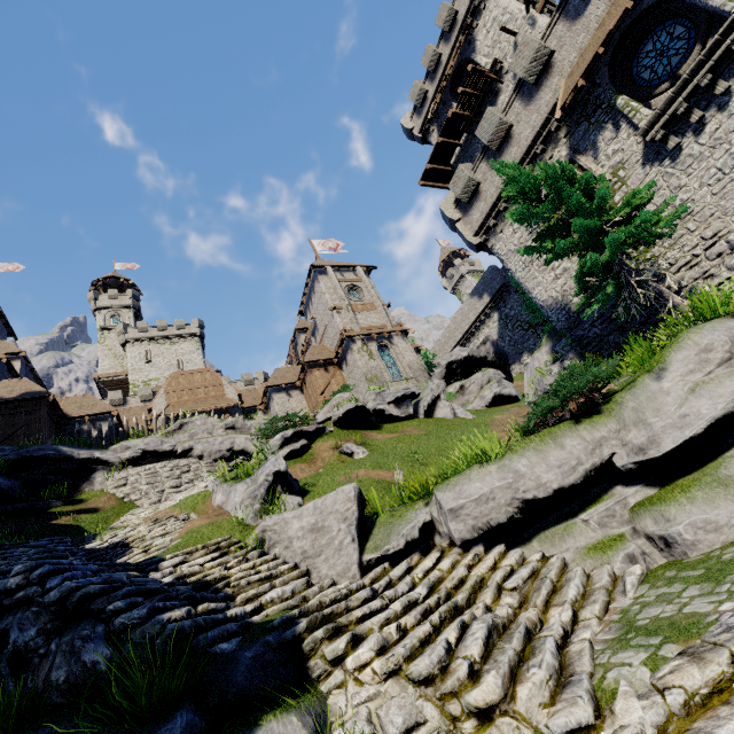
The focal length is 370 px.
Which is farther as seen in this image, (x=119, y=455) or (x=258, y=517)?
(x=119, y=455)

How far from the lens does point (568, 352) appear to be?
17.0 metres

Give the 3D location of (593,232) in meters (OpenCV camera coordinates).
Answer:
(7.36, -4.38, 11.92)

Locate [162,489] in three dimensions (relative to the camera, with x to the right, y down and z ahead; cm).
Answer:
(-985, 588, 1766)

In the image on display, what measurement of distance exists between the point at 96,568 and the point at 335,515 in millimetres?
4099

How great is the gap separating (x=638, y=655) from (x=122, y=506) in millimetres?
18998

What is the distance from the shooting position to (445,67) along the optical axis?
28.8m

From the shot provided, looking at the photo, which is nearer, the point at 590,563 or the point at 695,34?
the point at 590,563

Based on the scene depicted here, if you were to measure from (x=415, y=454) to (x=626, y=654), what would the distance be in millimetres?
10149

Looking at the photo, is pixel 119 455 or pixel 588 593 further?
pixel 119 455

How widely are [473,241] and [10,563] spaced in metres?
22.7

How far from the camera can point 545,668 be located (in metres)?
3.51

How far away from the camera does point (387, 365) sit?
31.7m

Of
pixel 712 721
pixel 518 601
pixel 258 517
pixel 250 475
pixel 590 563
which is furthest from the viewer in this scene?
pixel 250 475

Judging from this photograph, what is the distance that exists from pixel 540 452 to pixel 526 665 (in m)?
3.96

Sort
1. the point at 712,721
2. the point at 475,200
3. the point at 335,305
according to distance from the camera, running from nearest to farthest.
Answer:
the point at 712,721
the point at 475,200
the point at 335,305

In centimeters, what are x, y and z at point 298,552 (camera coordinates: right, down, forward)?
(-140, 379, 751)

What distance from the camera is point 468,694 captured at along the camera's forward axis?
130 inches

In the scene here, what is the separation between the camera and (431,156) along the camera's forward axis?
29.2m

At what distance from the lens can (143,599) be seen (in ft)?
17.7

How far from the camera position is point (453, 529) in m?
6.95

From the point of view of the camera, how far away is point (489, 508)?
22.3ft

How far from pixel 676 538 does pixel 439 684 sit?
4.40m
